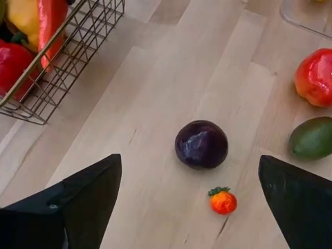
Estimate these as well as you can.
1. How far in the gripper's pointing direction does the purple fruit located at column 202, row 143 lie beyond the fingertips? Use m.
0.162 metres along the approach axis.
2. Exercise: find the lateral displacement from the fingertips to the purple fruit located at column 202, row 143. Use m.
0.038 metres right, more or less.
